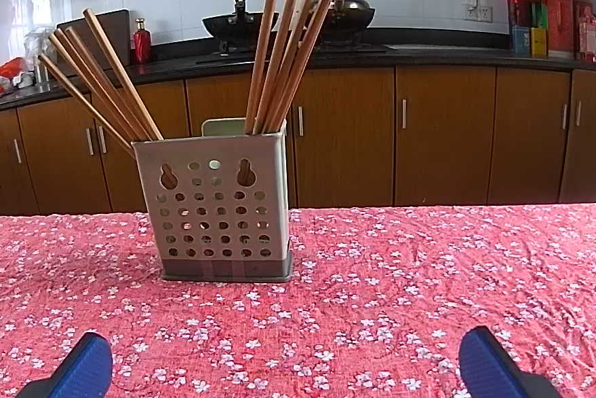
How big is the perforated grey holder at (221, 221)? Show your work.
Actual size ≈ 15.5 cm
Opposite edges: (209, 121), (217, 281)
Apparent size = sqrt((217 - 209)^2 + (281 - 121)^2) = 160 px
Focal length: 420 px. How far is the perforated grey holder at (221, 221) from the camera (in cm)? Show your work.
Distance = focal length * actual size / apparent size = 420 * 15.5 / 160 = 40.7 cm
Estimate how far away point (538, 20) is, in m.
1.633
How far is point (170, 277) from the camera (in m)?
0.403
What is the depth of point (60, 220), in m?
0.543
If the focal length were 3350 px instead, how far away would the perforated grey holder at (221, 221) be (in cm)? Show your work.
Distance = focal length * actual size / apparent size = 3350 * 15.5 / 160 = 324.5 cm
